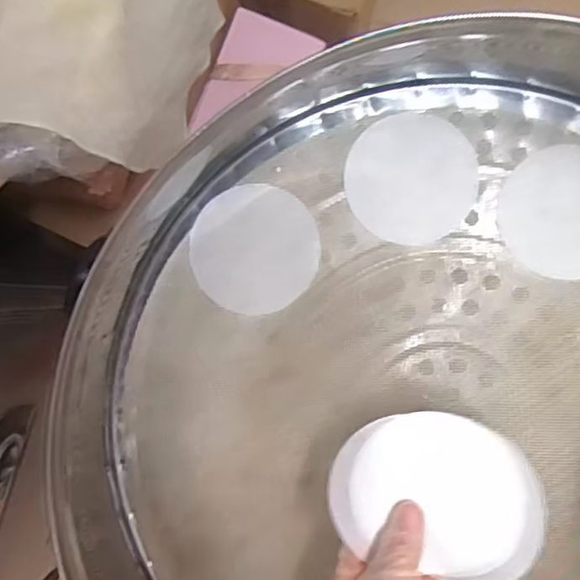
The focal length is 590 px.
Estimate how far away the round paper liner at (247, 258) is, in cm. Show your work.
Edges: (257, 183), (256, 316)
Actual size ≈ 9.9 cm
Size in the image = √((257 - 256)² + (316 - 183)²) = 133 px
Distance = focal length × actual size / size in the image = 590 × 9.9 / 133 = 43.9 cm
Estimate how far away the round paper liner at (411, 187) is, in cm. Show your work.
Edges: (343, 179), (478, 179)
Actual size ≈ 10.1 cm
Size in the image = 478 - 343 = 135 px
Distance = focal length × actual size / size in the image = 590 × 10.1 / 135 = 44.1 cm
